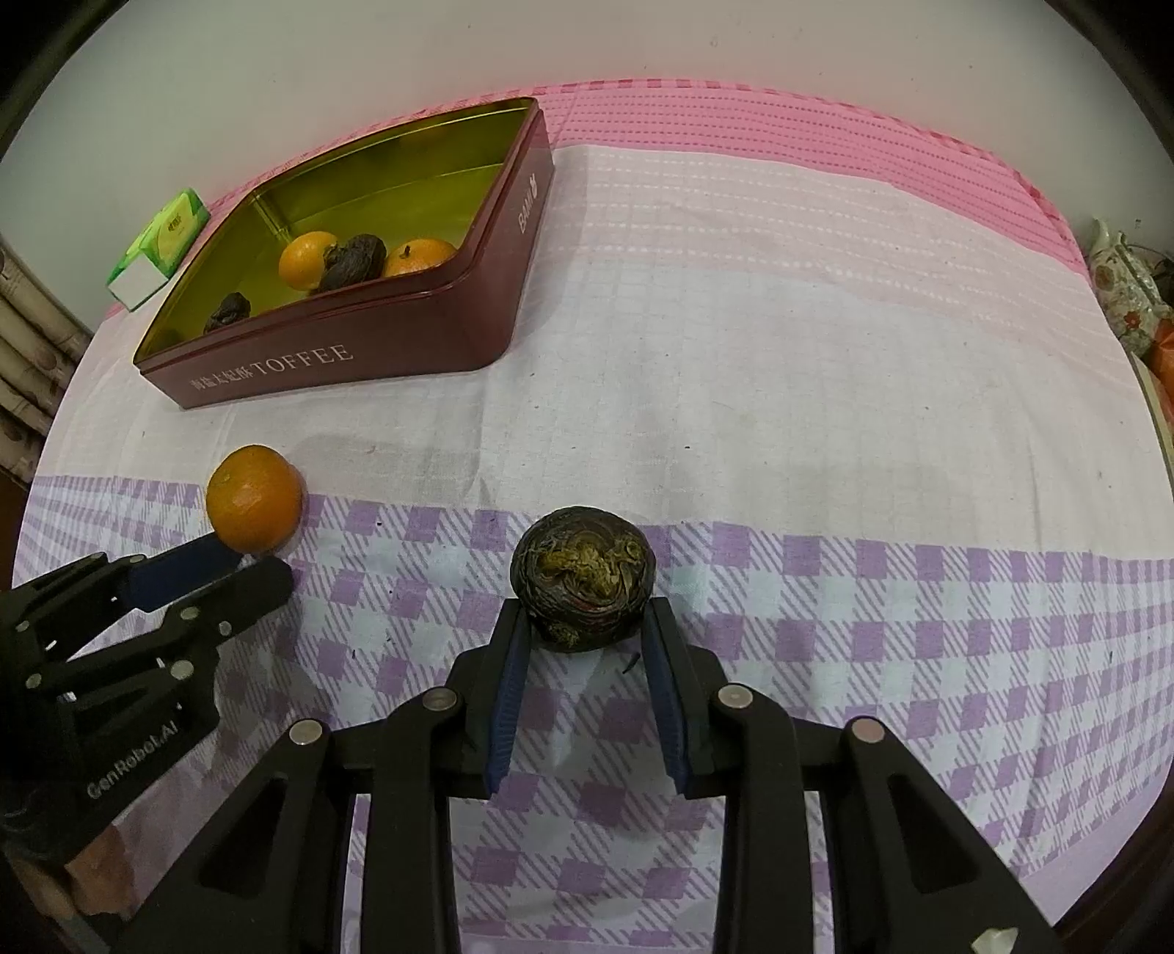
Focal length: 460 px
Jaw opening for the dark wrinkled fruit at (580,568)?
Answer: 3.6 centimetres
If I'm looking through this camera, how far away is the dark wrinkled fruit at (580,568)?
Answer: 11.1 centimetres
